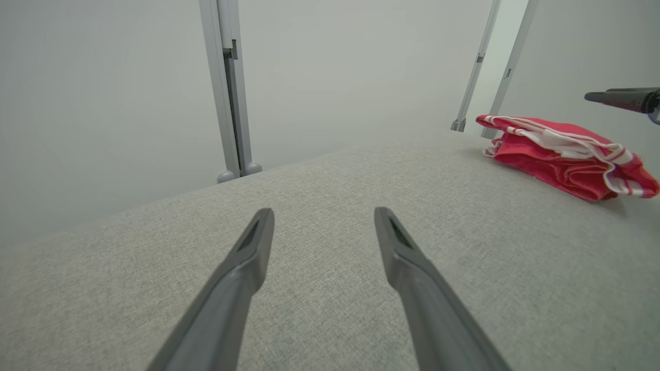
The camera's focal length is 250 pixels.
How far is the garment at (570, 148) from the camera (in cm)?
30.9
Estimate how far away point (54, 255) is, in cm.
17.8
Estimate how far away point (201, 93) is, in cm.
47.3
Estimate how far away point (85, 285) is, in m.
0.155
